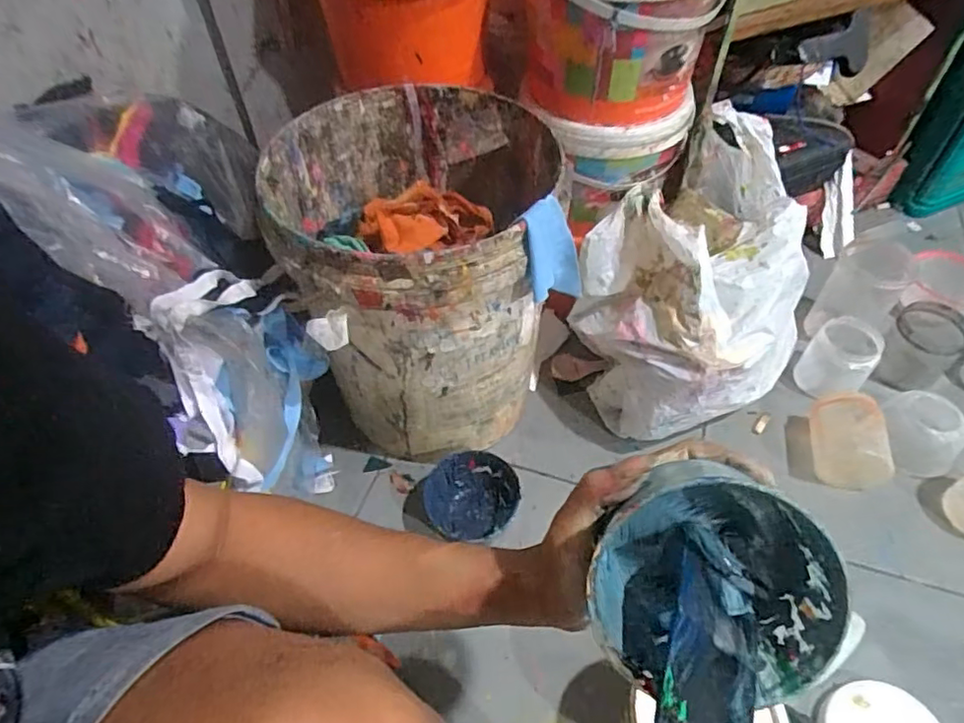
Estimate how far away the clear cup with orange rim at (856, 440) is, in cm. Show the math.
Edges: (851, 392), (851, 489)
True span ~ 12.5 cm
Span in pixels = 489 - 392 = 97 px
Focal length ~ 590 px
Depth = focal length * true span / span in pixels = 590 * 12.5 / 97 = 76.0 cm
